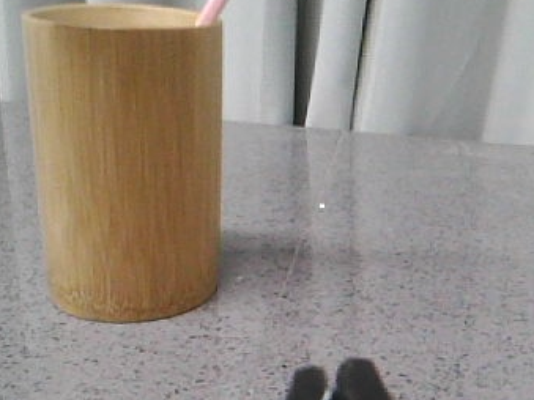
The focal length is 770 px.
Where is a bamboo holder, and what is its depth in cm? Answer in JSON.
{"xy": [125, 77], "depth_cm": 30.3}
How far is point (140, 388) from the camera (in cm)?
29.8
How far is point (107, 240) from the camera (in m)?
0.33
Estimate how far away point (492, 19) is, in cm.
68.2
